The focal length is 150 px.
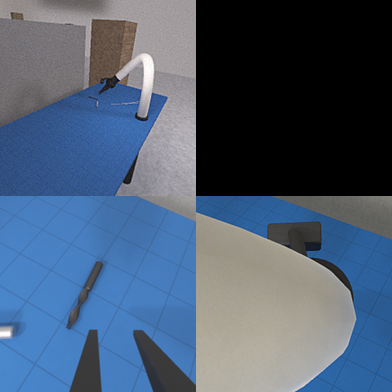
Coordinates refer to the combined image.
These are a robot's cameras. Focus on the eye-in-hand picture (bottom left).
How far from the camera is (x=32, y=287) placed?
0.514 ft

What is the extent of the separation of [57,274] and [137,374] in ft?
0.427

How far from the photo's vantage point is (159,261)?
0.187m

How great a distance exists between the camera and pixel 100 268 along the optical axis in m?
0.166

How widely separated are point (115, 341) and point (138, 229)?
15.2 cm

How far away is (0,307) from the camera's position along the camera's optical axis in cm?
14.5

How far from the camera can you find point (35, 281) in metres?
0.160

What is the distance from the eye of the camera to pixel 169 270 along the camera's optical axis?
0.184 meters

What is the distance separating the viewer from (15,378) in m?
0.125

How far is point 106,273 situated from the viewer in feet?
0.569

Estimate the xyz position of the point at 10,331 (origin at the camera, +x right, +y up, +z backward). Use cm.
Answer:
(-7.9, -3.3, -12.8)

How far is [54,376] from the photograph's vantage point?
0.423 ft

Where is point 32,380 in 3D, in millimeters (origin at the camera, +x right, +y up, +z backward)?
(-57, -76, -126)

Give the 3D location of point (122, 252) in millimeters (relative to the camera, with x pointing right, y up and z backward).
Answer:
(31, 53, -187)
